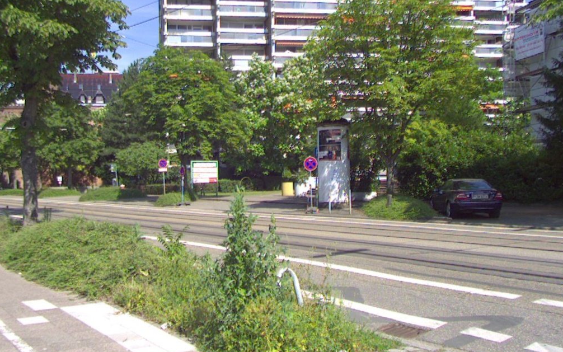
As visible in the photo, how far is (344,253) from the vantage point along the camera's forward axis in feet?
37.4

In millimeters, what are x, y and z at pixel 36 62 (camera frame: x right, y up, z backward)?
(-5916, 2643, -12839)

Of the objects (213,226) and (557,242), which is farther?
(213,226)

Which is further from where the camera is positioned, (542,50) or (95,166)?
(95,166)

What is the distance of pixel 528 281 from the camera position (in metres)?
8.43

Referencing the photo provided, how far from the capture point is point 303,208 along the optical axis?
28022 mm

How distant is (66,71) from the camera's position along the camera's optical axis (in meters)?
12.7

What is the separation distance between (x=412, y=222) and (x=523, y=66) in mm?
23439

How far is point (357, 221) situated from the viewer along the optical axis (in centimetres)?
1958

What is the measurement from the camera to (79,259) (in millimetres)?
7999

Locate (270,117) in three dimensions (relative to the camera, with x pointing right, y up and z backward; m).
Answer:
(-1.01, 4.81, -47.69)

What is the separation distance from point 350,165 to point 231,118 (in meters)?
10.7

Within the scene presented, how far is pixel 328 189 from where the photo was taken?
27.1 meters

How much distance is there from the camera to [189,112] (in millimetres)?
35801

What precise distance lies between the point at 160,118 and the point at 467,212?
77.7ft

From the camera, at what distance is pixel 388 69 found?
23.9 metres

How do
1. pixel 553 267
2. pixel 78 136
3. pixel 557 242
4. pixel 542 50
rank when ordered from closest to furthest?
pixel 553 267
pixel 557 242
pixel 542 50
pixel 78 136

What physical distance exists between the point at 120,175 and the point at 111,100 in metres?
8.43

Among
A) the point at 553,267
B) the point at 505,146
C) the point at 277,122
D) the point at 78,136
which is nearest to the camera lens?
the point at 553,267

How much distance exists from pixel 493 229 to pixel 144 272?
1157cm

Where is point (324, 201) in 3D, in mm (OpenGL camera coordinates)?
(2010, -1207, -27341)

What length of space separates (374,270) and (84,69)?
7.98m

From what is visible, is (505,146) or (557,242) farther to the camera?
(505,146)
